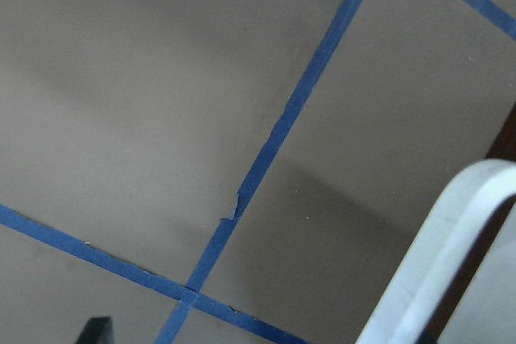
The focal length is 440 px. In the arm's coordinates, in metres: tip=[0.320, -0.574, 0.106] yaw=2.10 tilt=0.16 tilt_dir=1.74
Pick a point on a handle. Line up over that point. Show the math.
Handle: pixel (420, 295)
Spot straight below the gripper: (205, 232)
Offset right in the image: about 0.051 m
Offset up in the image: about 0.018 m, after correcting for the viewing angle (in raw pixels, the point is below the landing spot)
Image right, in the arm's axes = (cos(yaw), sin(yaw)) = (cos(2.10), sin(2.10)) = (-0.505, 0.863)
Image up, in the arm's axes = (-sin(yaw), cos(yaw)) = (-0.863, -0.505)
Move = offset right * image right + offset up * image up = 0.051 * (-0.505, 0.863) + 0.018 * (-0.863, -0.505) = (-0.041, 0.035) m
Target = tip + move = (0.320, -0.574) + (-0.041, 0.035) = (0.279, -0.539) m
Distance to move = sqrt((-0.041)^2 + 0.035^2) = 0.054 m
Lined up already (within 0.02 m)? 0.054 >= 0.02, so no
